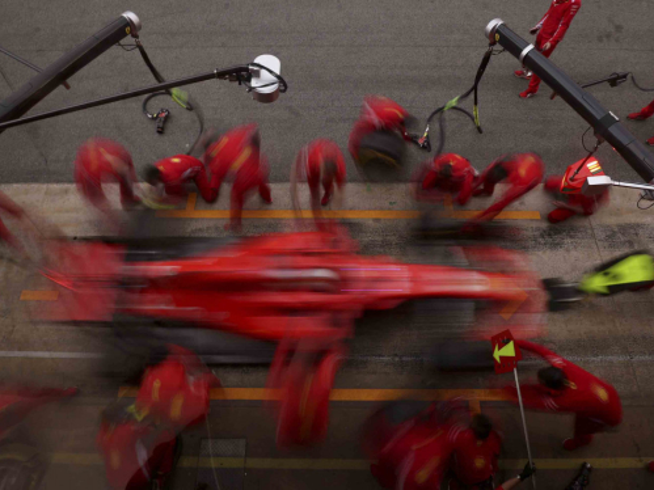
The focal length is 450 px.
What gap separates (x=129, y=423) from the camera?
4036mm

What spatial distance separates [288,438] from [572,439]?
3.07 meters

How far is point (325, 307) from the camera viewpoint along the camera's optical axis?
4.35 metres

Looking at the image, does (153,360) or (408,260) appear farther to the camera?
(408,260)

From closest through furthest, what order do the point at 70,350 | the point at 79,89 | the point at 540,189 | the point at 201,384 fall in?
the point at 201,384
the point at 70,350
the point at 540,189
the point at 79,89

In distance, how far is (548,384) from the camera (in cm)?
408

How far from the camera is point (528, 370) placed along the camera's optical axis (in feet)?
17.5

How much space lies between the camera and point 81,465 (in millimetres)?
4884

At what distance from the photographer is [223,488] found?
4.79 meters

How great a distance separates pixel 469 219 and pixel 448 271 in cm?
213

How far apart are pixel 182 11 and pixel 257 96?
21.0 ft

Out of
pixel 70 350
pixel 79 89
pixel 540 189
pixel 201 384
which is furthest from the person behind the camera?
pixel 79 89

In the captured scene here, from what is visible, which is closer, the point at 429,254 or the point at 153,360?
the point at 153,360

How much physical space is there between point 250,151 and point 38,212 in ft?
11.6

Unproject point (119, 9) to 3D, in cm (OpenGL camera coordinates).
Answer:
(-414, 471, -905)

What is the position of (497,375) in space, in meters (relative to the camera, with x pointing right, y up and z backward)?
(2.06, -1.57, -5.38)

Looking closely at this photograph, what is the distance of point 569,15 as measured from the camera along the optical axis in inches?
276

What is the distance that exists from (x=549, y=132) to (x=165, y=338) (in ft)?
22.2

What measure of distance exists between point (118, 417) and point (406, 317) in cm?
329

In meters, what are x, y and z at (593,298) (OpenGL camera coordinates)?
(3.47, -0.69, -5.78)

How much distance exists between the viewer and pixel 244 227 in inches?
253

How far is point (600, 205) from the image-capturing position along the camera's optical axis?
21.2 ft

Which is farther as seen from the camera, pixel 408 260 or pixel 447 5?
pixel 447 5
